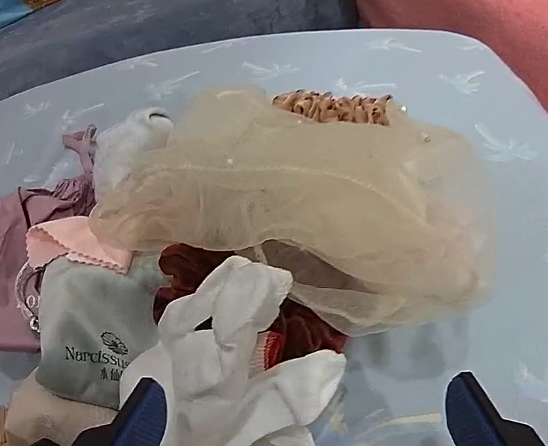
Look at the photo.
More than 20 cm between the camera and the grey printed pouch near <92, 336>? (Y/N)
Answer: N
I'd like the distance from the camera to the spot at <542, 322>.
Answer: Estimated at 18.0 cm.
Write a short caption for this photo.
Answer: Assorted soft fabric accessories on a pale blue surface
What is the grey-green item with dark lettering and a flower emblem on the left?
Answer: A drawstring pouch
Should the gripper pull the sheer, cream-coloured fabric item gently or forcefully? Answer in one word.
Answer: Gently
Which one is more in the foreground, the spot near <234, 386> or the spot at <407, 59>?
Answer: The spot near <234, 386> is closer.
